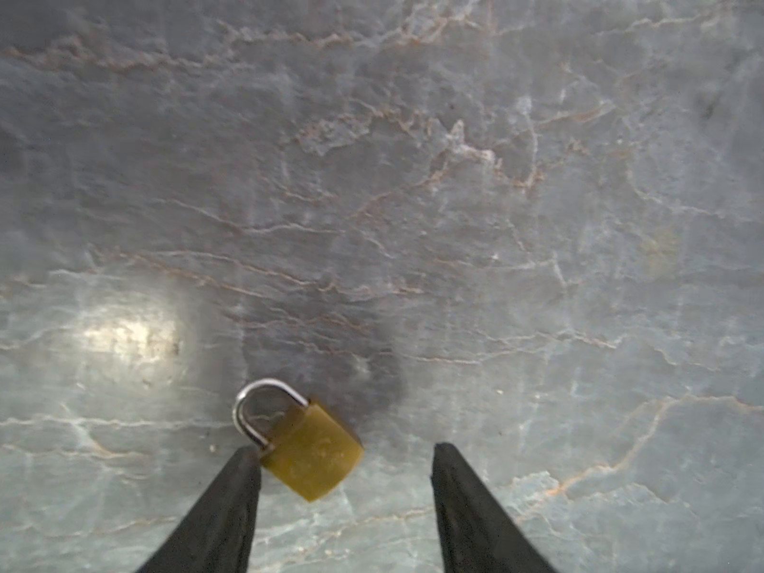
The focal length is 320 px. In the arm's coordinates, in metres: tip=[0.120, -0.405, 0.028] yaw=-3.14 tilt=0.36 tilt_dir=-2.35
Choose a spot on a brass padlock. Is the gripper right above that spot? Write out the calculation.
Brass padlock: at (307, 449)
Going straight down, the gripper lands at: (331, 453)
Offset right in the picture: about -0.008 m
Offset up in the picture: about 0.003 m
Picture right, in the arm's axes = (cos(yaw), sin(yaw)) = (cos(-3.14), sin(-3.14)) = (-1.000, -0.002)
Picture up, in the arm's axes = (-sin(yaw), cos(yaw)) = (0.002, -1.000)
Move = offset right * picture right + offset up * picture up = -0.008 * (-1.000, -0.002) + 0.003 * (0.002, -1.000) = (0.008, -0.003) m
New position = tip + move = (0.120, -0.405) + (0.008, -0.003) = (0.128, -0.408) m
Distance to move = sqrt(0.008^2 + (-0.003)^2) = 0.009 m
Lined up (within 0.02 m)? 0.009 < 0.02, so yes
